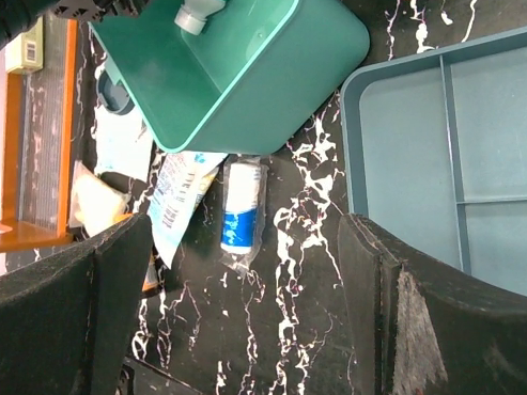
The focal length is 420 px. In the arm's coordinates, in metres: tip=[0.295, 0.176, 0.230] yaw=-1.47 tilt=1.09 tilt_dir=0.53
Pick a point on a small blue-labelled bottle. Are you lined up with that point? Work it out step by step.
Small blue-labelled bottle: pixel (243, 214)
Going straight down, the gripper lands at: (422, 208)
Gap right in the image: about -0.155 m
Gap up in the image: about -0.006 m
Image right, in the arm's axes = (cos(yaw), sin(yaw)) = (cos(-1.47), sin(-1.47)) = (0.101, -0.995)
Image up, in the arm's axes = (-sin(yaw), cos(yaw)) = (0.995, 0.101)
Move = gap right * image right + gap up * image up = -0.155 * (0.101, -0.995) + (-0.006) * (0.995, 0.101) = (-0.022, 0.154) m
New position = tip + move = (0.295, 0.176) + (-0.022, 0.154) = (0.273, 0.330) m
Distance to move = sqrt((-0.022)^2 + 0.154^2) = 0.156 m
Lined up (within 0.02 m)? 0.156 >= 0.02, so no
